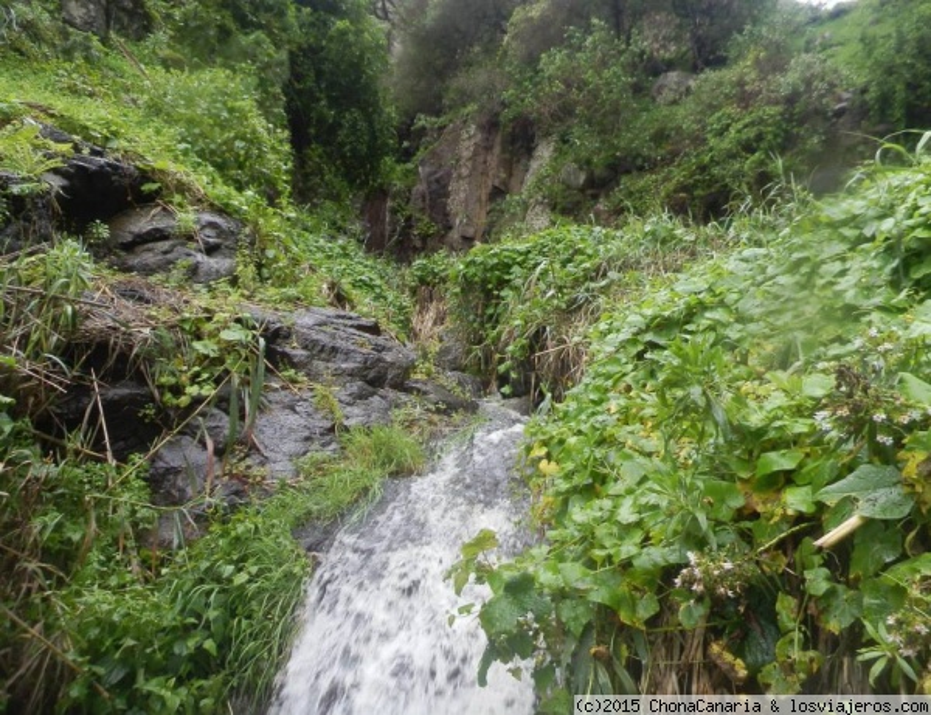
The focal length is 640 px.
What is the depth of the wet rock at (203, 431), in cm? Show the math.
Edges: (190, 421), (226, 445)
True size: about 25.4 cm
Size in pixels = sqrt((226 - 190)^2 + (445 - 421)^2) = 43 px
Depth = focal length * true size / size in pixels = 640 * 25.4 / 43 = 378.0 cm
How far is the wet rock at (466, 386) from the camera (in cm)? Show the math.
Edges: (448, 370), (481, 398)
True size: about 38.0 cm
Size in pixels = sqrt((481 - 448)^2 + (398 - 370)^2) = 43 px
Depth = focal length * true size / size in pixels = 640 * 38.0 / 43 = 565.6 cm
